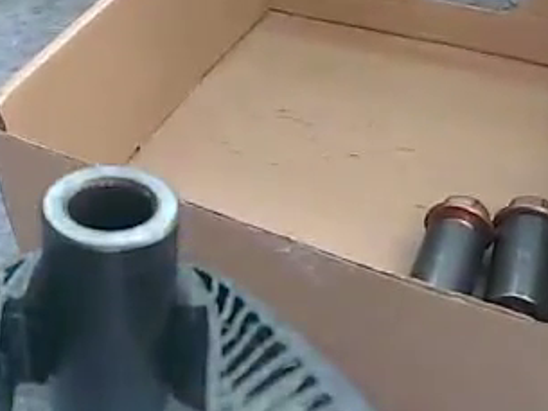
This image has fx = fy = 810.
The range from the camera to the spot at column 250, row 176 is 30 cm.
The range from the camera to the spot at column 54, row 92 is 24 cm.
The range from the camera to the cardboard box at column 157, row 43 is 29 cm.
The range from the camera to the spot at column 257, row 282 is 20 cm.
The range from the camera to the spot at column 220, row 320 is 11 cm.
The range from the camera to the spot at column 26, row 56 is 38 cm.
